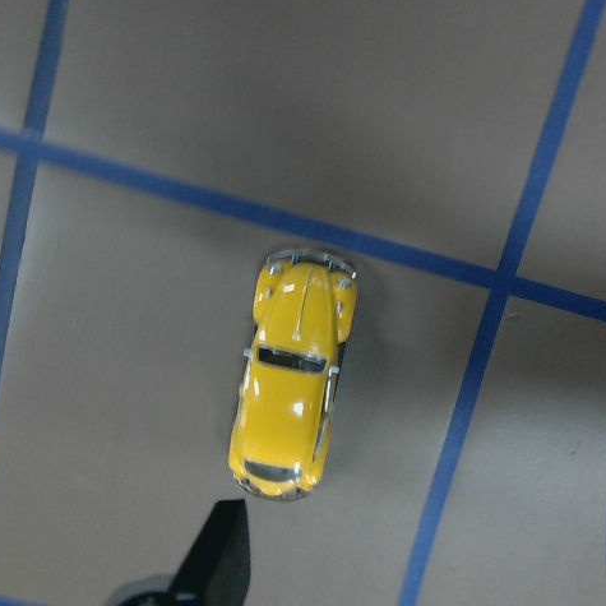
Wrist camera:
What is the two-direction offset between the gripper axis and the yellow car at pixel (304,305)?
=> Left by 4.6 cm, up by 4.4 cm
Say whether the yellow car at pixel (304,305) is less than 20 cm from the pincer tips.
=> Yes
